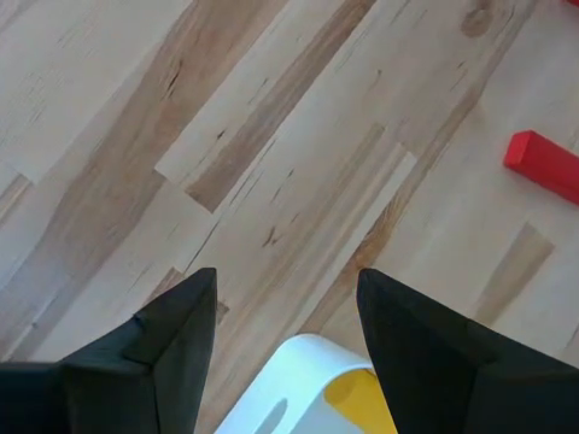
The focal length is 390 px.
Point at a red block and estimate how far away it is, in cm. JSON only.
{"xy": [538, 158], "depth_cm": 26.6}
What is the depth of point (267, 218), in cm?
24.6
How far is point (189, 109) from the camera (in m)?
0.237
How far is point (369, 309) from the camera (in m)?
0.097
